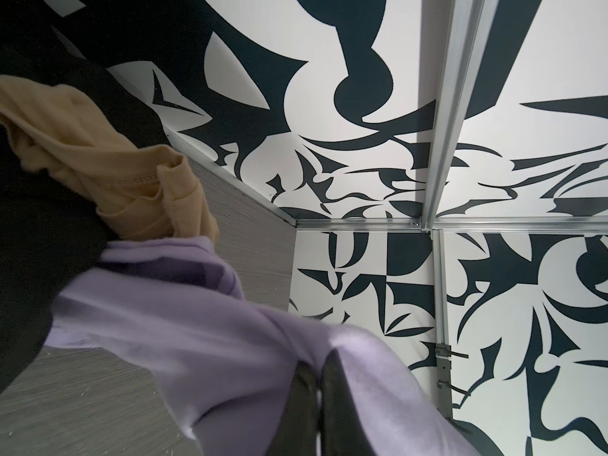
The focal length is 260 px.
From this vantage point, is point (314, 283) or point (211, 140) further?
point (314, 283)

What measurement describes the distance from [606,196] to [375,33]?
624 millimetres

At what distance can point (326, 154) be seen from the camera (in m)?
0.476

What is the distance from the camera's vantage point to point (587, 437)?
0.553m

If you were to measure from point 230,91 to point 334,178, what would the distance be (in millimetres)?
291

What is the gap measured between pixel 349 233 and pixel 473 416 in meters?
0.550

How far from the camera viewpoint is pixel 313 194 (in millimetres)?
669

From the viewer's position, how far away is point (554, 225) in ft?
2.095

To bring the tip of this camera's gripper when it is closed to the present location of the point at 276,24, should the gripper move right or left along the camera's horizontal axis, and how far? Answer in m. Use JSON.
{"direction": "left", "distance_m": 0.031}

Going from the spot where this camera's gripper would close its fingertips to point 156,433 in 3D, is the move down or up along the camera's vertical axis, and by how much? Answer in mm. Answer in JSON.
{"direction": "down", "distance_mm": 234}

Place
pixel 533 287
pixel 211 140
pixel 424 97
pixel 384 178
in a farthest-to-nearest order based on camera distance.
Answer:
pixel 533 287, pixel 384 178, pixel 211 140, pixel 424 97

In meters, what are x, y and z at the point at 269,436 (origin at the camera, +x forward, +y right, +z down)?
(0.091, -0.012, 0.067)

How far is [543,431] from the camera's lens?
0.582 metres

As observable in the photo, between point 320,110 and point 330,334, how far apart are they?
335 millimetres

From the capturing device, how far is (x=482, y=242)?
0.710m

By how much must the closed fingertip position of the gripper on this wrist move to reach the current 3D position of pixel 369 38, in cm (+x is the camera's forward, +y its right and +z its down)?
(15.4, 6.3, -22.8)

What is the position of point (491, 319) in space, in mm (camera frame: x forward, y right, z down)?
(664, 502, 227)

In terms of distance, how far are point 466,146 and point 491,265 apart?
45.4cm

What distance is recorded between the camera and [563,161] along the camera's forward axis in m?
0.398

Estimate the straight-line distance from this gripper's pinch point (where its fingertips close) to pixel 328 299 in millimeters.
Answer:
763

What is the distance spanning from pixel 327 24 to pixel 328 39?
0.016 metres

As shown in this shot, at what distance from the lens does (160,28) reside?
0.868 ft

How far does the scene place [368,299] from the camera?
79.0 cm

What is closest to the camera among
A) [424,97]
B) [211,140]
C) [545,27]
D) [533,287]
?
[545,27]

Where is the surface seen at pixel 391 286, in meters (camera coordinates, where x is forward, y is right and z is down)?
(0.773, 0.270, 0.166)

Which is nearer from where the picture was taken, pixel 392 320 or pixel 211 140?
pixel 211 140

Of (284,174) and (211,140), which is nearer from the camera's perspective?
(211,140)
